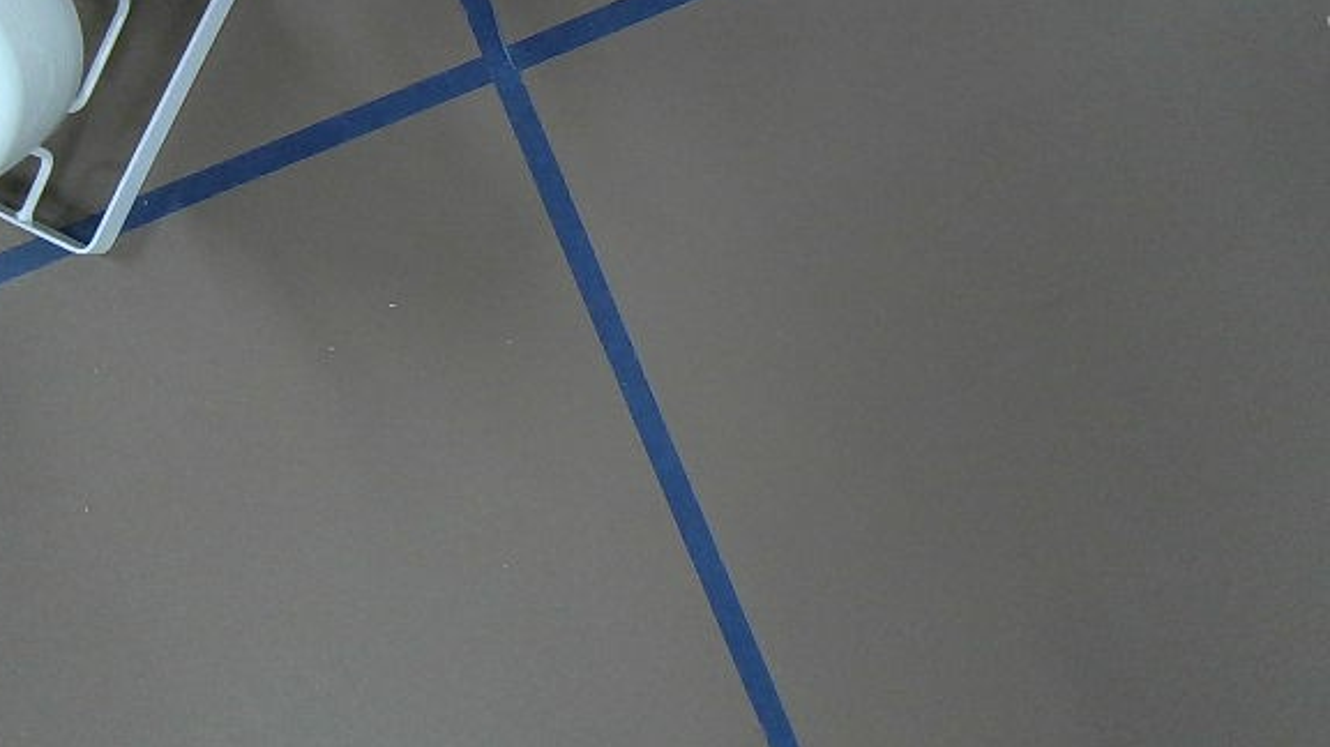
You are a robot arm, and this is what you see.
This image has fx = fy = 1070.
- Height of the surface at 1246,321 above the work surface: 0 centimeters
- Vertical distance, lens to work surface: 38 centimeters
